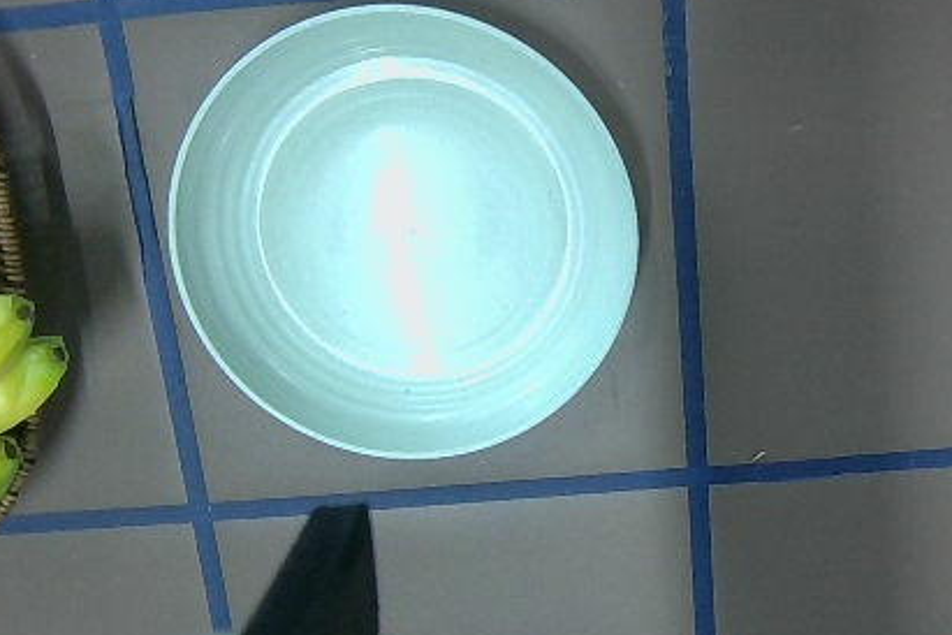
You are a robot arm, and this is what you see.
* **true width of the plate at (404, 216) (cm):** 19.6
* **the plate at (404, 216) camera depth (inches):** 18.7
